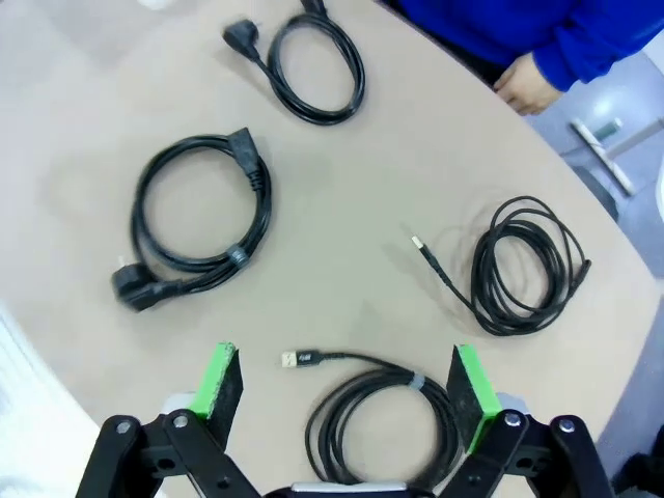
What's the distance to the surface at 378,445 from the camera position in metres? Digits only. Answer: 0.330
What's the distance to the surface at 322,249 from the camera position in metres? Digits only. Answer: 0.356
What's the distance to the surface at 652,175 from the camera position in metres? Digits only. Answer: 1.558
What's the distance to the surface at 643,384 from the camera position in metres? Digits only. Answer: 1.283
